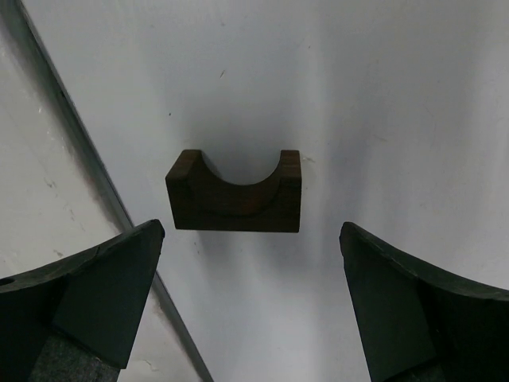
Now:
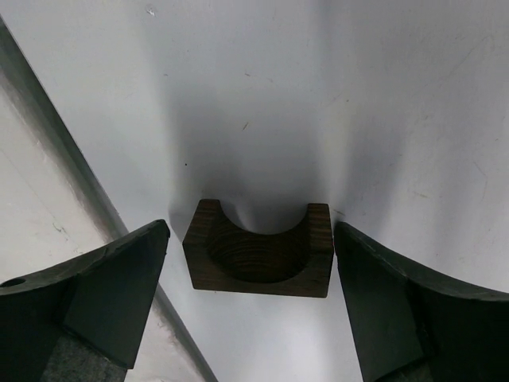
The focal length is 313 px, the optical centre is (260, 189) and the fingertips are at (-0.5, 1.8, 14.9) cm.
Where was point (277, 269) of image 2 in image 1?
[252, 205]
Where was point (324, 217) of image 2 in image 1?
[295, 158]
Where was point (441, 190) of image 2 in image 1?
[397, 133]
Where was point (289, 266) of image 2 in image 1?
[263, 201]
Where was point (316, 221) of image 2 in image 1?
[287, 160]
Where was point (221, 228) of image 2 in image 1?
[202, 173]
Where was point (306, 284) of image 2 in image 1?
[279, 217]
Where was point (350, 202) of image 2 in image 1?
[318, 147]
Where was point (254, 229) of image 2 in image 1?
[232, 180]
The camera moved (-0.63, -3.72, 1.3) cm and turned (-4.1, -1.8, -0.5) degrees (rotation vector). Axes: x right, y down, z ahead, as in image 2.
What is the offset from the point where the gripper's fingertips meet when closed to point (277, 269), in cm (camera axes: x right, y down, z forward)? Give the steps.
Match in image 1: (252, 205)
Lens distortion: small
Without the rotation = (252, 205) rotated by (4.1, 1.8, 0.5) degrees = (262, 183)
Shift in y = 183 - 269 = -86 px
Pixels from centre = 183 - 189 = -6 px
Depth = (focal length · move down - pixels from centre · move ahead) / shift = (313 · (-3.72) - (-6) · 1.3) / (-86) = (-1164.36 - (-7.8)) / (-86) = -1156.56 / (-86) = 13.4 cm
Right of the camera = (x - centre x) · depth / focal length = (277 - 260) · 13.4 / 313 = 0.7 cm
Down from the camera = (y - centre y) · depth / focal length = (269 - 189) · 13.4 / 313 = 3.4 cm
Offset = (right, down, depth) - fingertips = (0.7, 3.4, 13.4) - (-0.5, 1.8, 14.9) = (1.2, 1.6, -1.5) cm
Would closing now pinch that exact spot? yes
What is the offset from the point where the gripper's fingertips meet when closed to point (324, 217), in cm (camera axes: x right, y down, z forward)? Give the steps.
Match in image 1: (295, 158)
Lens distortion: small
Without the rotation = (295, 158) rotated by (4.1, 1.8, 0.5) degrees = (306, 135)
Shift in y = 135 - 217 = -82 px
Pixels from centre = 135 - 189 = -54 px
Depth = (focal length · move down - pixels from centre · move ahead) / shift = (313 · (-3.72) - (-54) · 1.3) / (-82) = (-1164.36 - (-70.2)) / (-82) = -1094.16 / (-82) = 13.3 cm
Right of the camera = (x - centre x) · depth / focal length = (324 - 260) · 13.3 / 313 = 2.7 cm
Down from the camera = (y - centre y) · depth / focal length = (217 - 189) · 13.3 / 313 = 1.2 cm
Offset = (right, down, depth) - fingertips = (2.7, 1.2, 13.3) - (-0.5, 1.8, 14.9) = (3.2, -0.6, -1.6) cm
Would closing now pinch that exact spot? maybe
